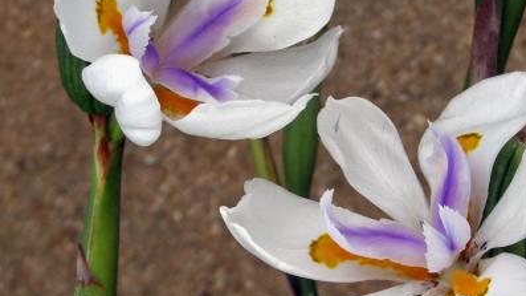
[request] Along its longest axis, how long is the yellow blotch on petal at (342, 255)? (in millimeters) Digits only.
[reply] 25
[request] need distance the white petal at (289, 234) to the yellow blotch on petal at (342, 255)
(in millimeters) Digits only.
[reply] 12
